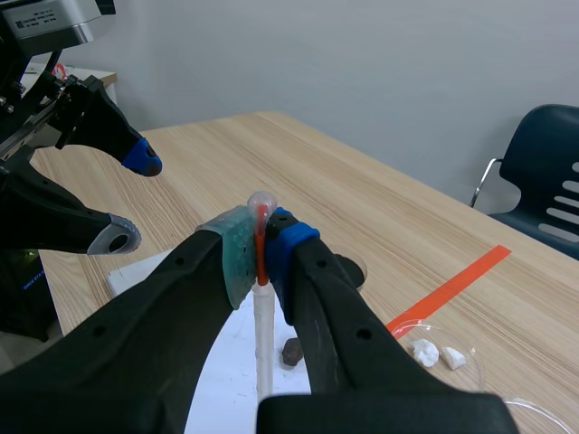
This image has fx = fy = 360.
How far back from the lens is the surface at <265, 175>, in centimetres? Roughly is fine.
Approximately 64 centimetres.
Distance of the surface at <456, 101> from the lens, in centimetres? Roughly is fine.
104 centimetres, roughly.
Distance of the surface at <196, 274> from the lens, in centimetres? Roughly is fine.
9 centimetres or so.
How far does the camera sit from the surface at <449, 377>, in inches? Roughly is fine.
About 13 inches.
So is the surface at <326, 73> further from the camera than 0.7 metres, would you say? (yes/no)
Yes
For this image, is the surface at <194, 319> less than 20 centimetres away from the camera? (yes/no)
Yes
